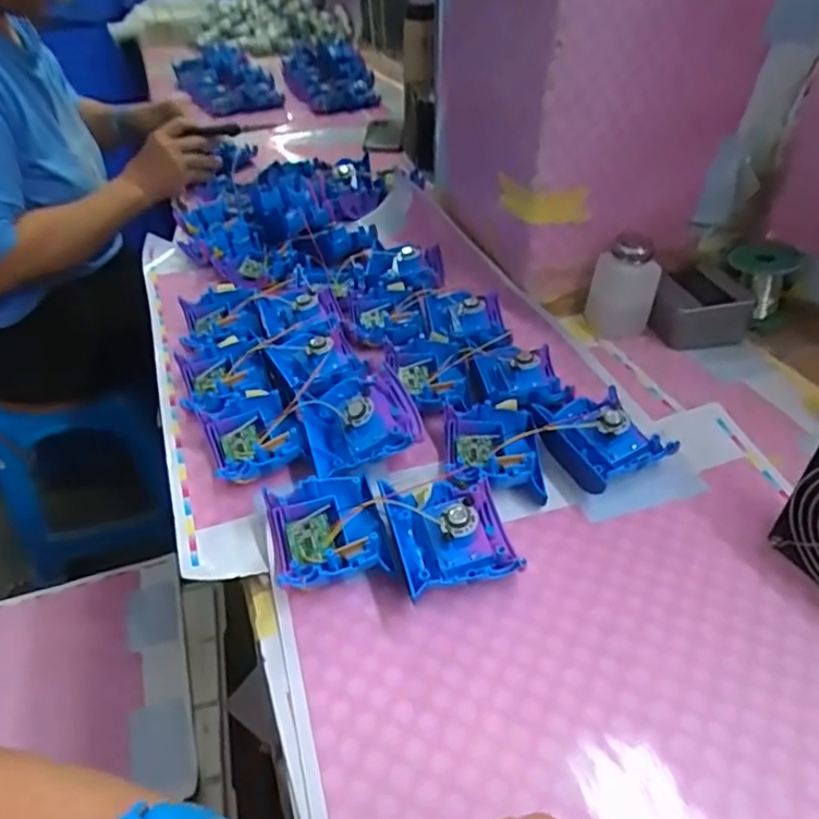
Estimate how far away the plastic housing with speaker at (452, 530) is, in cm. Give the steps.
Opposite edges: (382, 481), (414, 601)
Actual span ≈ 8.7 cm
Apparent span = sqrt((414 - 382)^2 + (601 - 481)^2) = 124 px
Focal length ≈ 610 px
Depth = focal length * actual span / apparent span = 610 * 8.7 / 124 = 42.8 cm
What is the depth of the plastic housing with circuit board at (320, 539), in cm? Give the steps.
Opposite edges: (271, 541), (381, 519)
Actual span ≈ 7.9 cm
Apparent span = sqrt((381 - 271)^2 + (541 - 519)^2) = 112 px
Depth = focal length * actual span / apparent span = 610 * 7.9 / 112 = 43.0 cm
